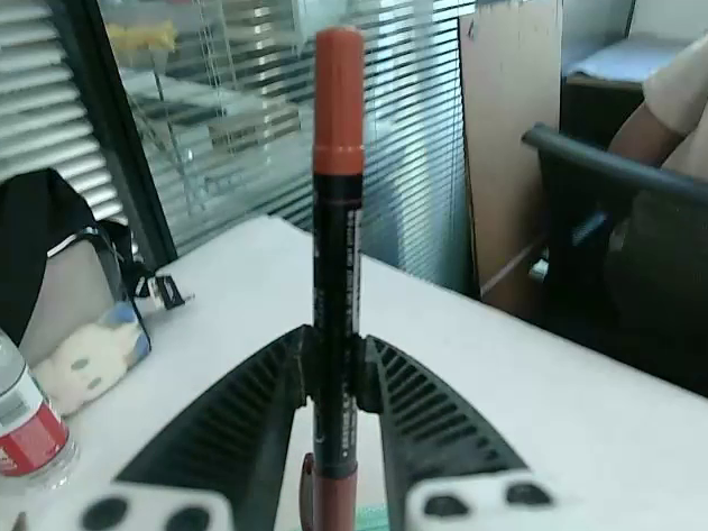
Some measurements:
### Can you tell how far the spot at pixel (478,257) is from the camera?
Relative to the camera, the spot at pixel (478,257) sits at a depth of 1317 millimetres.

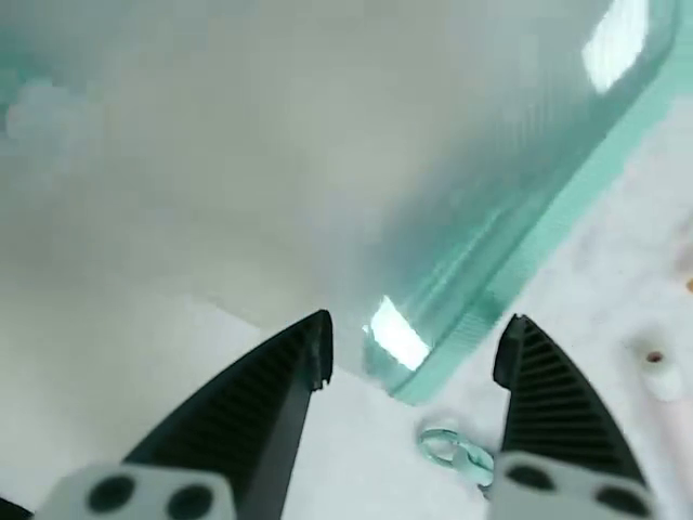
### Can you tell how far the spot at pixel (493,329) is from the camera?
Relative to the camera, the spot at pixel (493,329) sits at a depth of 159 millimetres.

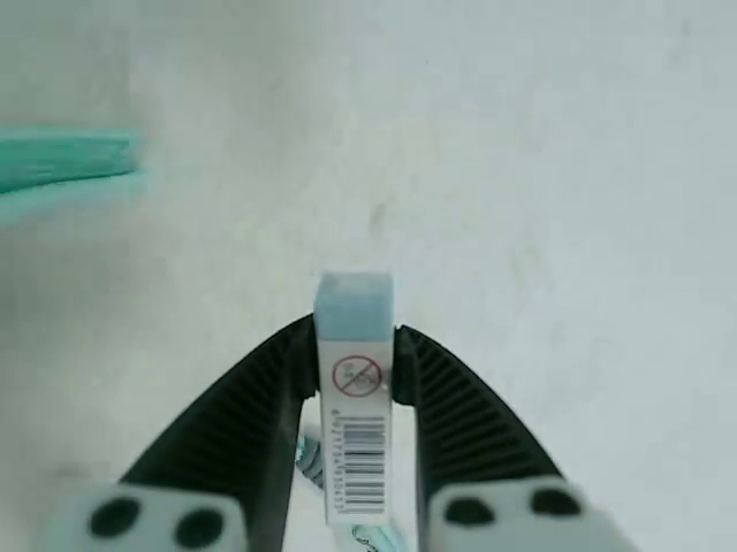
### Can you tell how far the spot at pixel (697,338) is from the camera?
Relative to the camera, the spot at pixel (697,338) sits at a depth of 254 millimetres.

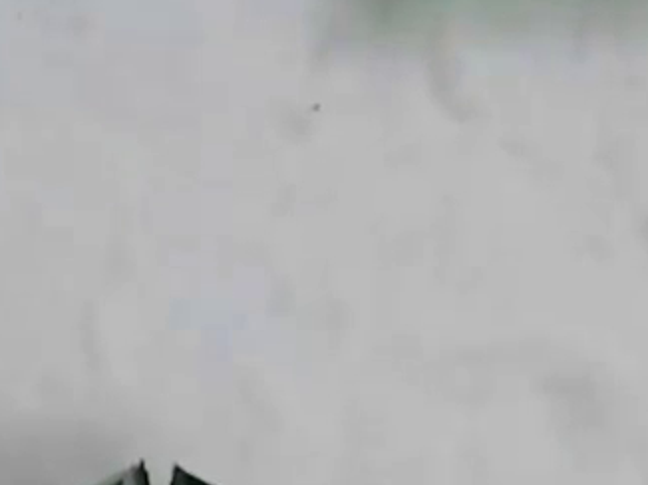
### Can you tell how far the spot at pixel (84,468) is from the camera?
Relative to the camera, the spot at pixel (84,468) sits at a depth of 161 millimetres.

